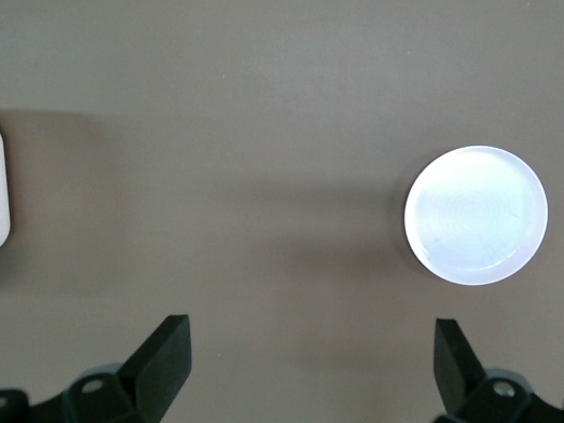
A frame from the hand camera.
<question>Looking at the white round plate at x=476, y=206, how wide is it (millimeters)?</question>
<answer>185</answer>
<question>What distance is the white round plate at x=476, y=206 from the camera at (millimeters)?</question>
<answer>552</answer>
